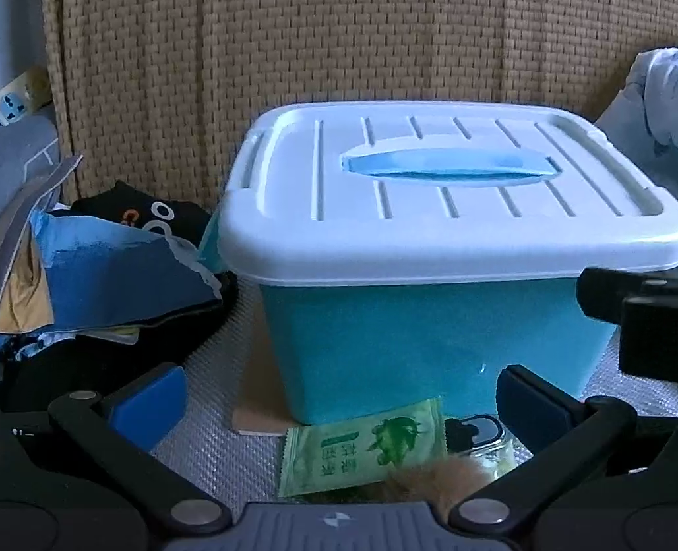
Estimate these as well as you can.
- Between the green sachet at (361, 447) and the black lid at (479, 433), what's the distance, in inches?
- 2.8 in
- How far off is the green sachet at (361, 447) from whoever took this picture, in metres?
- 0.284 m
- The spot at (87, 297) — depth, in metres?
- 0.348 m
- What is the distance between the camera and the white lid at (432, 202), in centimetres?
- 24.1 cm
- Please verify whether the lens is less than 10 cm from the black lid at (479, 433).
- No
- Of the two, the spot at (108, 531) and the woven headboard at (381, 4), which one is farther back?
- The woven headboard at (381, 4)
